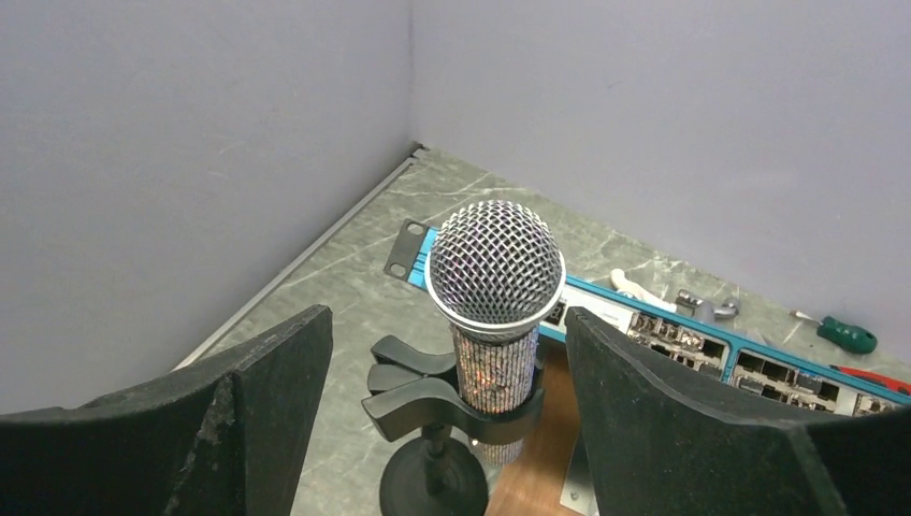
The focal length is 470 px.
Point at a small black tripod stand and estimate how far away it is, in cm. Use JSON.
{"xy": [434, 481], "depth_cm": 44.0}
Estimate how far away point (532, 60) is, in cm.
63.1
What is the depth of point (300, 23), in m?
0.519
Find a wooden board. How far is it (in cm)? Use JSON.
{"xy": [530, 484], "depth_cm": 47.7}
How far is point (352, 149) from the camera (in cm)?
70.6
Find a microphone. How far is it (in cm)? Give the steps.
Pixel: (494, 273)
Edge pixels: (449, 320), (563, 285)
Apparent size = √((563 − 449)² + (320 − 285)²) = 119 px
Actual size ≈ 4.6 cm
Depth = focal length × actual size ÷ apparent size = 470 × 4.6 ÷ 119 = 18.2 cm
